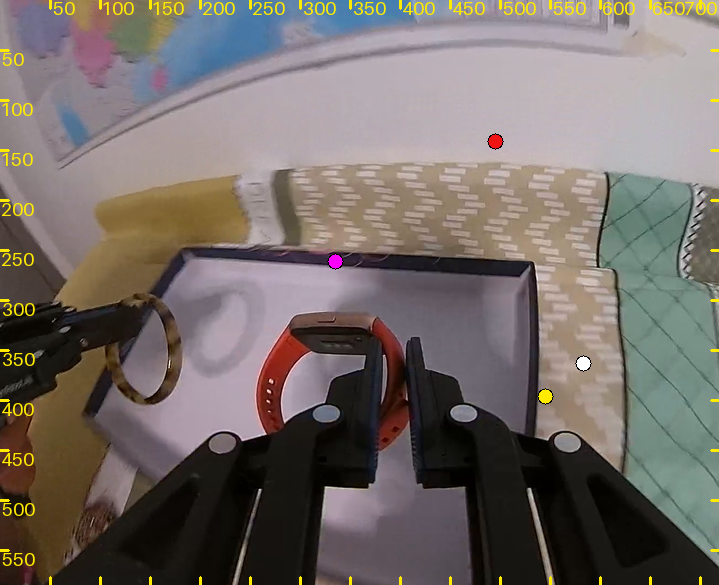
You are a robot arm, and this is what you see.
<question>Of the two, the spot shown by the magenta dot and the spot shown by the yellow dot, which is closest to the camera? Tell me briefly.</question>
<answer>The spot shown by the yellow dot, I think.</answer>
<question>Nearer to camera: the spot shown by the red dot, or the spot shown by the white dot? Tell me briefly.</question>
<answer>Should be the spot shown by the white dot.</answer>
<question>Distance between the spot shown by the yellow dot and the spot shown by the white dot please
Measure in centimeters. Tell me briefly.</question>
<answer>Around 3.0 centimetres.</answer>
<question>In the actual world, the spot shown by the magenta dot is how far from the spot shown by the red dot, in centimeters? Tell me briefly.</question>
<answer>Somewhere around 15.2 centimetres.</answer>
